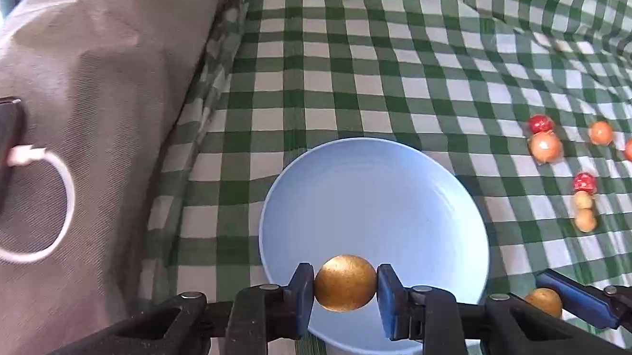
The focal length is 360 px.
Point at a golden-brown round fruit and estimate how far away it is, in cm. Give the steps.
Location: (345, 282)
Edge pixels: (345, 255), (345, 311)
Apparent size = 311 − 255 = 56 px
Physical size ≈ 2.2 cm
Distance = focal length × physical size / apparent size = 360 × 2.2 / 56 = 14.1 cm
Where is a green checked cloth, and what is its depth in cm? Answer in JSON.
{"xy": [422, 8], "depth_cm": 49.4}
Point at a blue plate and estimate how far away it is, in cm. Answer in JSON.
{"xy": [377, 200], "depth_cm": 32.2}
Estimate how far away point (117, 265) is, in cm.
18.3
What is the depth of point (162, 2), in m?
0.252
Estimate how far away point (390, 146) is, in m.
0.337
